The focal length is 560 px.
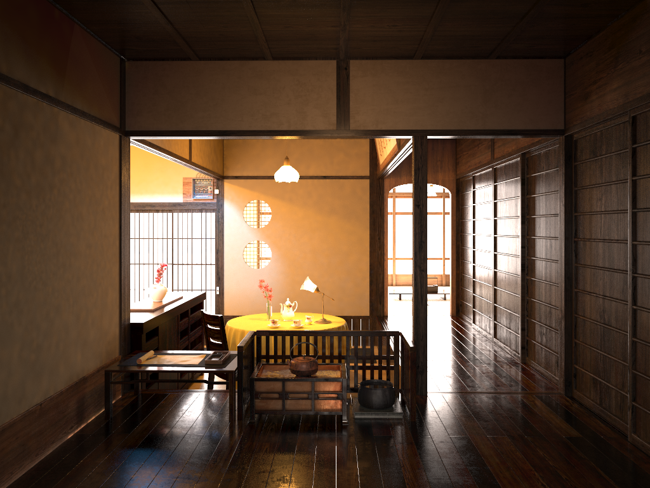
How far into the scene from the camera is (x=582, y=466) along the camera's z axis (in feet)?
9.99

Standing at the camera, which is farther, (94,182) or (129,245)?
(129,245)

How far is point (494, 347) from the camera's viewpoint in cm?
608

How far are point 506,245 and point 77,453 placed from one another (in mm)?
4404

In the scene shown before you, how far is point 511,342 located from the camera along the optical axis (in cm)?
571

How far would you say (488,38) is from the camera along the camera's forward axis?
3909 millimetres

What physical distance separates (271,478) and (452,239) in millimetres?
5845

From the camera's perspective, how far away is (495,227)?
629 cm

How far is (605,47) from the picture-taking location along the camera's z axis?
3698 mm

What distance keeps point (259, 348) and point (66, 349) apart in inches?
55.2

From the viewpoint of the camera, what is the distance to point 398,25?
3.65 meters

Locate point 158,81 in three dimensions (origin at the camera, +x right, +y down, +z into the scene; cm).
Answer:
(-130, -114, 440)

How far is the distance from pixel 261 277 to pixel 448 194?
224 inches

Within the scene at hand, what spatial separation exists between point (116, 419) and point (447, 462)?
219cm

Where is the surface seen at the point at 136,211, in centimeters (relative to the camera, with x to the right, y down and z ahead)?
(-279, -24, 835)

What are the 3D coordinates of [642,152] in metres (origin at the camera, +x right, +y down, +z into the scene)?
(1.86, -0.44, 3.29)

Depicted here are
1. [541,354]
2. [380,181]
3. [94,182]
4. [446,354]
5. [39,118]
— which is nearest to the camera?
[39,118]

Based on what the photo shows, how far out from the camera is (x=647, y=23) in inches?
126

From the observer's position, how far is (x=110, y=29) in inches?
147

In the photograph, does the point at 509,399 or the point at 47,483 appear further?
the point at 509,399

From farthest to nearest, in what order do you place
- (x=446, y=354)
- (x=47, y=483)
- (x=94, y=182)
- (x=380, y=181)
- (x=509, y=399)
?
(x=380, y=181) > (x=446, y=354) > (x=509, y=399) > (x=94, y=182) > (x=47, y=483)

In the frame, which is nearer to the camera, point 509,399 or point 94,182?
point 94,182

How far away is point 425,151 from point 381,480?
2.44 meters
